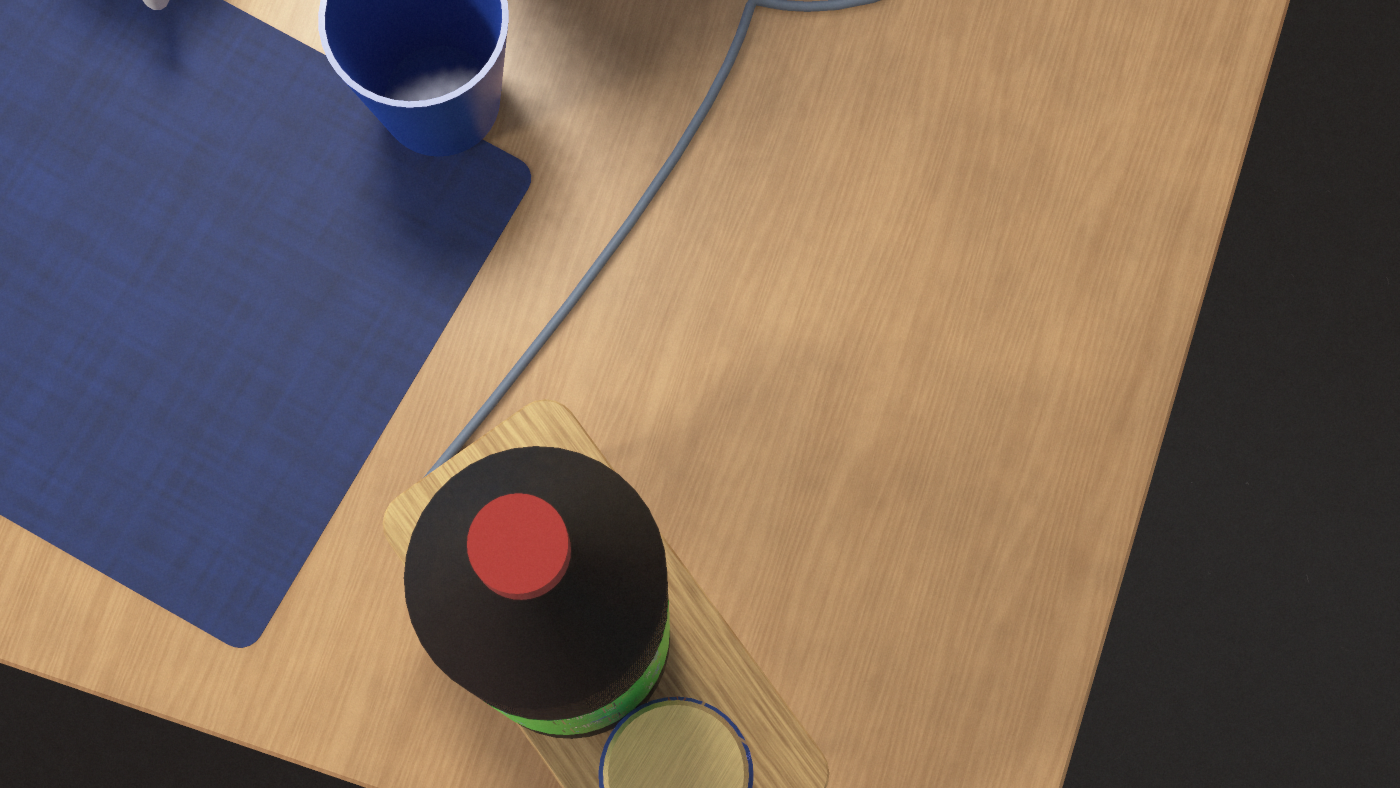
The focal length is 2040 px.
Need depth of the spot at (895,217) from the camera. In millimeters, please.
1045 mm
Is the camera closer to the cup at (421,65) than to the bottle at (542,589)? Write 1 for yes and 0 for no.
0
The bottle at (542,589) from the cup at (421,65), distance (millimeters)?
510 mm
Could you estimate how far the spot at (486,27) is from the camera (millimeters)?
1008 mm
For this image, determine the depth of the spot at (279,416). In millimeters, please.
1019 mm
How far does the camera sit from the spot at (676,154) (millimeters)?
1045 mm
